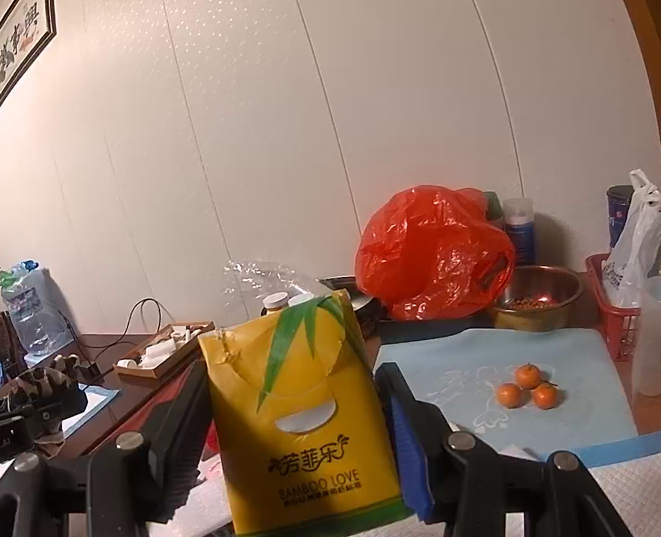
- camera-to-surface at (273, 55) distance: 79.2 cm
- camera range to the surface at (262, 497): 8.5 cm
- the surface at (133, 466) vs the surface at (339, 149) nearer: the surface at (133, 466)
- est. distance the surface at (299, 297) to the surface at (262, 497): 65.1 cm
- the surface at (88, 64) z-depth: 97.2 cm
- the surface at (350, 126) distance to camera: 80.3 cm
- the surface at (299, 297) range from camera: 73.5 cm
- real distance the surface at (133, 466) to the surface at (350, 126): 83.1 cm
